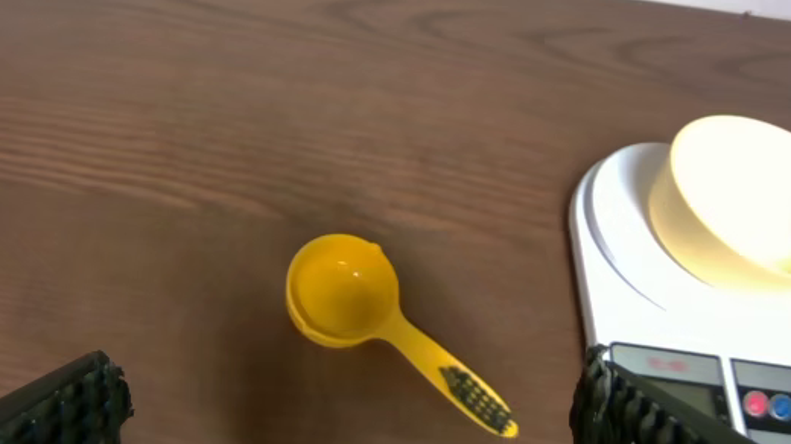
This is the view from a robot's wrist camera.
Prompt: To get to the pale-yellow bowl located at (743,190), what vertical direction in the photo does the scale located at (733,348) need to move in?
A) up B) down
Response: A)

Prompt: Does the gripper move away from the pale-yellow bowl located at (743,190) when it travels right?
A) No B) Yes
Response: A)

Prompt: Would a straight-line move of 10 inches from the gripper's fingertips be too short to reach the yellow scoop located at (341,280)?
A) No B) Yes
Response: A)

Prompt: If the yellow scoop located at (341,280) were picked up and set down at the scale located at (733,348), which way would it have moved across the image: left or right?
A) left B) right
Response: B)

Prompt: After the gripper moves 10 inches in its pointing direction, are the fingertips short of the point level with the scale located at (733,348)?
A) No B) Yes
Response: A)

